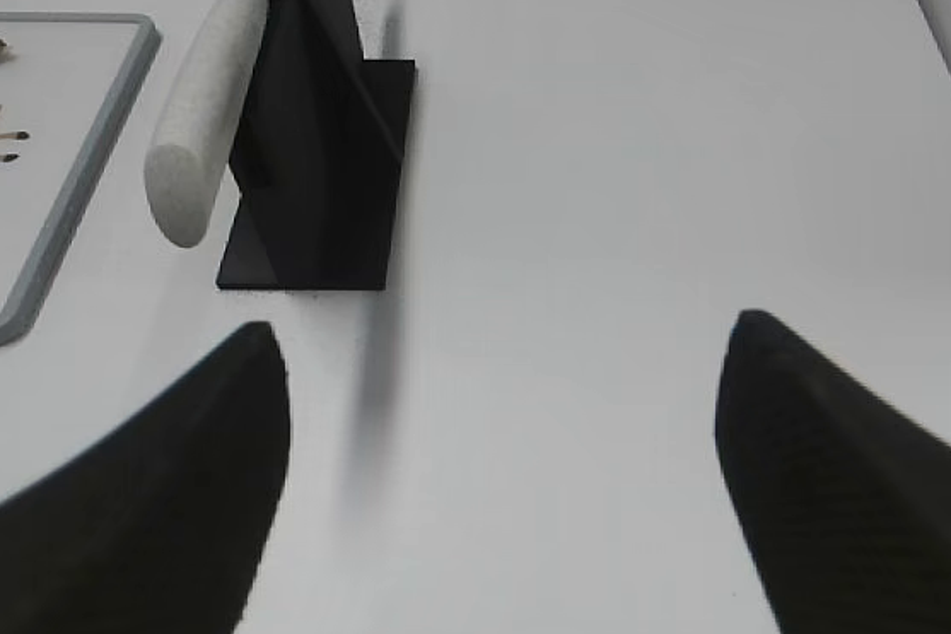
- Is the stand at [325, 154] inside 17 cm of the manipulator's finger tips? (yes/no)
- No.
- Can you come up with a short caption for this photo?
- Dark gripper fingers hover over a white surface with a black stand-like object and a pale rounded piece.
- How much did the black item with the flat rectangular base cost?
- The photo doesn't show any price, so I can't tell what it cost.
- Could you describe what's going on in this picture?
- Two dark gripper fingers reach in from the lower corners over a plain white surface. Toward the upper left, a black object with a flat rectangular base stands beside a pale, rounded, elongated piece. At the left edge there is part of a white panel with a grey rim and a few small dark-tipped items on it.
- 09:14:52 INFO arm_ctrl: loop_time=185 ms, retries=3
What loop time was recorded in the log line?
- The recorded loop time was 185 ms.
